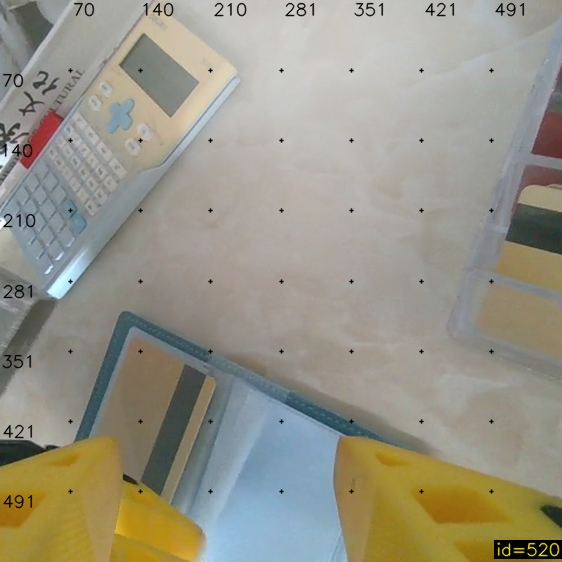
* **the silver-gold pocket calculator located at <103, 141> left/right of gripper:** left
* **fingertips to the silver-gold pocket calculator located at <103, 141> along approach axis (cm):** 20
